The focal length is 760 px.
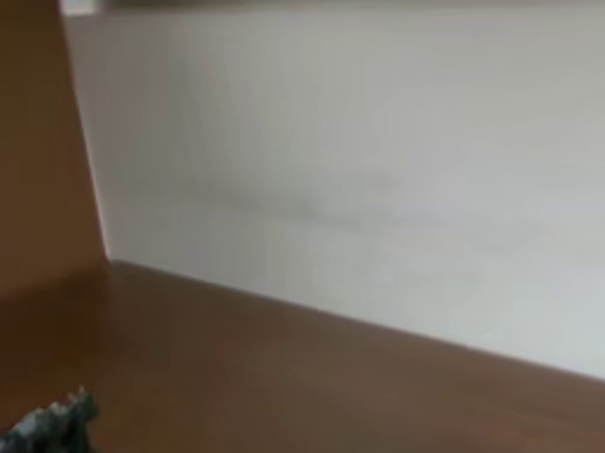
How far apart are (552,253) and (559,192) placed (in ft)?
0.205

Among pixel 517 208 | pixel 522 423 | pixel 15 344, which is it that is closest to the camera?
pixel 522 423

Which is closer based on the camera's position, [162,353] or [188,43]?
[162,353]

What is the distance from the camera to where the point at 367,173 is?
2.768 feet

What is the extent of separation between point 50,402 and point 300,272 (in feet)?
0.995

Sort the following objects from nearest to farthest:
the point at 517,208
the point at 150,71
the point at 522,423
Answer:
1. the point at 522,423
2. the point at 517,208
3. the point at 150,71

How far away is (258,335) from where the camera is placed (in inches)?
35.29

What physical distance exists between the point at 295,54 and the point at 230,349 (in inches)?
13.18

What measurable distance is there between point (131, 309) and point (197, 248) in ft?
0.395

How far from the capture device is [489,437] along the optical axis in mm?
642

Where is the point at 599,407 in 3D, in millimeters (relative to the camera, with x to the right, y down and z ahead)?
(268, 165, 660)

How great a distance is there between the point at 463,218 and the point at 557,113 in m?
0.155

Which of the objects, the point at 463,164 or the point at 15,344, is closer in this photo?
the point at 463,164

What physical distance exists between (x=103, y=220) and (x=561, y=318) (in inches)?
28.68

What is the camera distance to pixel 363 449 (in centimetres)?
65.3

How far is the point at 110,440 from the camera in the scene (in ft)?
2.362

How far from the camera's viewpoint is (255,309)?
965mm

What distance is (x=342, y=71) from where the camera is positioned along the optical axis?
2.729 feet

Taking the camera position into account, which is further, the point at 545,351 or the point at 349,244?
the point at 349,244

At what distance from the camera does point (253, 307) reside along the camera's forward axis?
38.34 inches

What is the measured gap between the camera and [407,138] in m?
0.794

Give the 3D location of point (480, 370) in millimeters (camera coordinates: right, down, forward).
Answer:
(179, 145, 754)

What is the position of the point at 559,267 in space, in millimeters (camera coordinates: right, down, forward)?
(248, 41, 707)
